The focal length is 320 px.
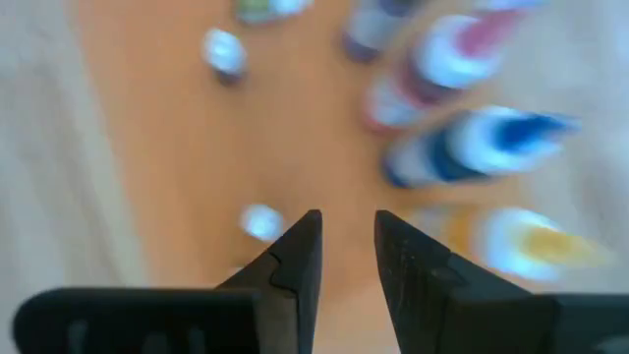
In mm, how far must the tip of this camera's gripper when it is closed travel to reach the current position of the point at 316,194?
105

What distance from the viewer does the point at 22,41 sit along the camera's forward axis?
0.626 ft

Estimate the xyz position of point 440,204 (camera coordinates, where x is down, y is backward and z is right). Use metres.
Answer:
(0.020, -0.231, 0.091)

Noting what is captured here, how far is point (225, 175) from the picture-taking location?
204 millimetres

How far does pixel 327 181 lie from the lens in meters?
0.22

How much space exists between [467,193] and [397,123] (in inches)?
3.29

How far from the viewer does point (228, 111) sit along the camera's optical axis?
20.9 cm

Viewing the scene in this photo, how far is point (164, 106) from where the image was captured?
202mm

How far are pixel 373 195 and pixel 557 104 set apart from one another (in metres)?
0.18

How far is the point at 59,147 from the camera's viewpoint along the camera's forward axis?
0.19m

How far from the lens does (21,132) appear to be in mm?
186

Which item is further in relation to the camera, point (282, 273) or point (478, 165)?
point (478, 165)

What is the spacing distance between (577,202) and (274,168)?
24.2 centimetres

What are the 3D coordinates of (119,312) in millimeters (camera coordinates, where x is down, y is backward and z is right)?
(15, -34, -21)

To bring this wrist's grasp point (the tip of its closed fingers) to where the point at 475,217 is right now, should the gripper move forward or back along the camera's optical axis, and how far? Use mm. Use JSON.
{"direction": "forward", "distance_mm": 38}

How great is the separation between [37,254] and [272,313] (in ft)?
0.68

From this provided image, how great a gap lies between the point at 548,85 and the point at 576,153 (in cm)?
6.1

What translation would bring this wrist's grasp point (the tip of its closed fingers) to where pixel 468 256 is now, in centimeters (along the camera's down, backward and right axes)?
(1.9, -4.1, 6.2)

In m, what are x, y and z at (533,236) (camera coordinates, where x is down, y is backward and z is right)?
(0.023, -0.124, 0.085)

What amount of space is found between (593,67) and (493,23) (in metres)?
0.23

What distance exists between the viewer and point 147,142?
19.8cm

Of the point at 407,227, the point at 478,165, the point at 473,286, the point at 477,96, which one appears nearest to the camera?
the point at 473,286

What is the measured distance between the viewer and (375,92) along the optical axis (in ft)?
0.65

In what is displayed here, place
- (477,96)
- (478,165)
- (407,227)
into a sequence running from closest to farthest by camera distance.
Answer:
(407,227) < (478,165) < (477,96)

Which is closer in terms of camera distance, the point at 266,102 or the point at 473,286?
the point at 473,286

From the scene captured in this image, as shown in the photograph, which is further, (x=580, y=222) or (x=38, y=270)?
(x=580, y=222)

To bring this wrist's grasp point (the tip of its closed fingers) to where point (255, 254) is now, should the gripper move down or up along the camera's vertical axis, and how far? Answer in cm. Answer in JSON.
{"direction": "down", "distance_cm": 3.1}
